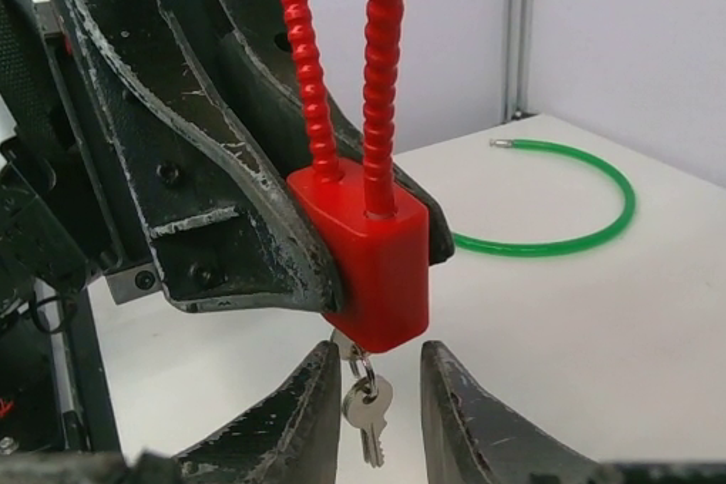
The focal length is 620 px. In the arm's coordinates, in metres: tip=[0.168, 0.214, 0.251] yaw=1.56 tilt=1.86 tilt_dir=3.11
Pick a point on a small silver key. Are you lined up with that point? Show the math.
Small silver key: pixel (367, 414)
Spot straight below the gripper: (377, 353)
Error right in the image ≈ -0.003 m
Error up in the image ≈ -0.007 m
Image right, in the arm's axes = (cos(yaw), sin(yaw)) = (cos(1.56), sin(1.56)) = (0.011, 1.000)
Image up, in the arm's axes = (-sin(yaw), cos(yaw)) = (-1.000, 0.011)
Move = error right × image right + error up × image up = -0.003 × (0.011, 1.000) + (-0.007) × (-1.000, 0.011) = (0.007, -0.003) m
New position = tip + move = (0.168, 0.214) + (0.007, -0.003) = (0.175, 0.211) m
Distance to move = √(0.007² + (-0.003)²) = 0.008 m
Lined up (within 0.02 m)? 0.008 < 0.02, so yes
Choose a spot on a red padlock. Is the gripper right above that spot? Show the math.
Red padlock: pixel (387, 279)
Spot straight below the gripper: (377, 353)
Error right in the image ≈ 0.005 m
Error up in the image ≈ -0.016 m, ignoring height (the point only appears above the landing spot because of the viewpoint)
Image right, in the arm's axes = (cos(yaw), sin(yaw)) = (cos(1.56), sin(1.56)) = (0.011, 1.000)
Image up, in the arm's axes = (-sin(yaw), cos(yaw)) = (-1.000, 0.011)
Move = error right × image right + error up × image up = 0.005 × (0.011, 1.000) + (-0.016) × (-1.000, 0.011) = (0.016, 0.005) m
New position = tip + move = (0.168, 0.214) + (0.016, 0.005) = (0.184, 0.219) m
Distance to move = √(0.016² + 0.005²) = 0.017 m
Lined up (within 0.02 m)? 0.017 < 0.02, so yes
